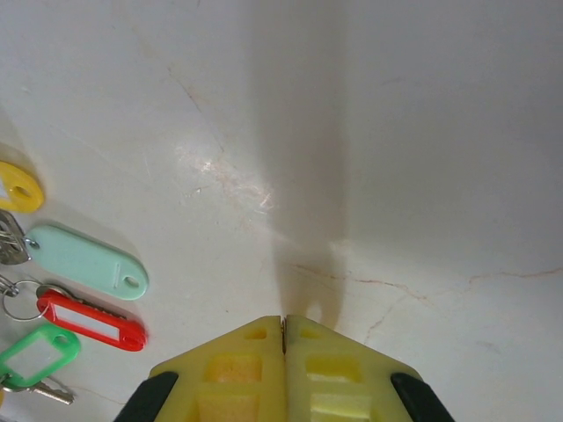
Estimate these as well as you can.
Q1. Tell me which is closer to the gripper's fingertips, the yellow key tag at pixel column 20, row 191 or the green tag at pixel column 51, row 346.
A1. The yellow key tag.

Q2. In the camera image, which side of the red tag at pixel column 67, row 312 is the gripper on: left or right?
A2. Right.

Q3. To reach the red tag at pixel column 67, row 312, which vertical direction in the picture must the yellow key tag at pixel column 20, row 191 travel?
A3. Down.

